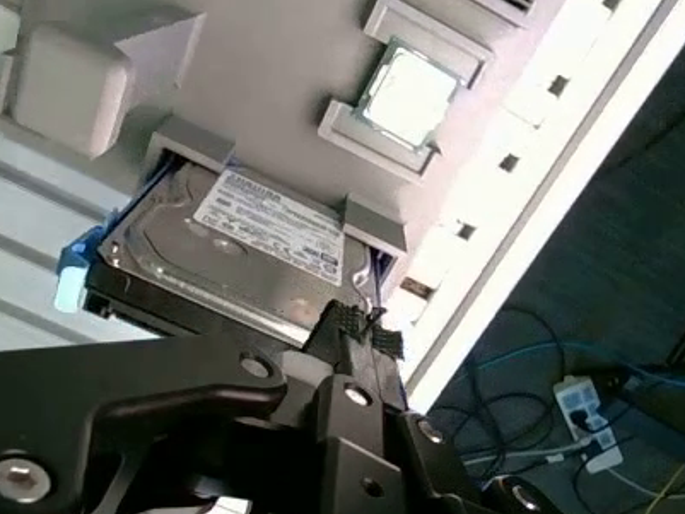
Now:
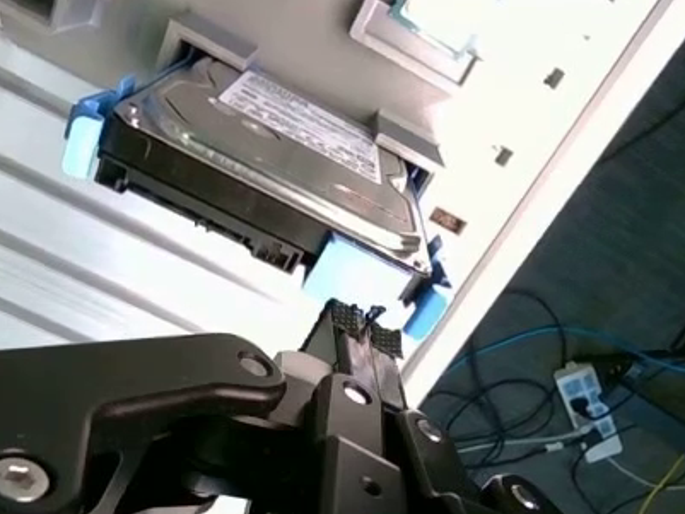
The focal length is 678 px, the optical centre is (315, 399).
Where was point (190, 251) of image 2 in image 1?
hidden
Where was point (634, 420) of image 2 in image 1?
[633, 432]
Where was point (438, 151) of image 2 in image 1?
[403, 231]
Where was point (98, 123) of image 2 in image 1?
[83, 269]
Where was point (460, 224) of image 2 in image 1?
[429, 291]
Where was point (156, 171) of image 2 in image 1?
[134, 301]
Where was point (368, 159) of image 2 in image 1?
[331, 257]
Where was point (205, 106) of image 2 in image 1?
[180, 231]
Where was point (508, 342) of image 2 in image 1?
[506, 357]
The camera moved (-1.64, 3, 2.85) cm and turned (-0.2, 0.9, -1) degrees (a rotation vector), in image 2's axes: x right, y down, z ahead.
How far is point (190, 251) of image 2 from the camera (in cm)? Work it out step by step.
Match in image 1: hidden, so can't triangulate
Estimated depth ≈ 36.2 cm
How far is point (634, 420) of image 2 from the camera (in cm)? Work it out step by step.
Match in image 1: (633, 432)
Lens distortion: small
Corrected for the turn = (633, 432) rotated by (0.2, -0.9, 1) degrees = (619, 435)
Disparity in x = 619 − 634 = -15 px
Pixels from centre = 619 − 315 = 304 px
Depth = (focal length × move right − pixels from centre × move ahead) / disparity = (678 × (-1.64) − 304 × 2.85) / (-15) = (-1111.92 − 866.4) / (-15) = -1978.32 / (-15) = 131.9 cm
